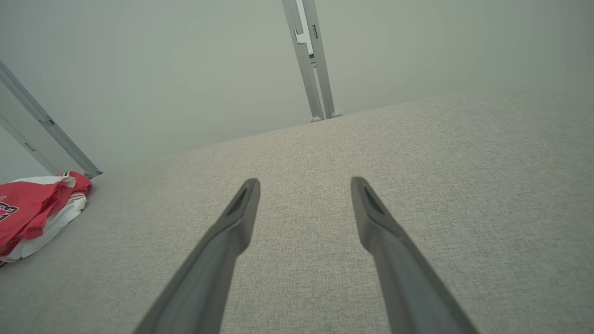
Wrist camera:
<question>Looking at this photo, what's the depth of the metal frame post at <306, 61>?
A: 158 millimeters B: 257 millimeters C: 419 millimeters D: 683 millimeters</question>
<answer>D: 683 millimeters</answer>
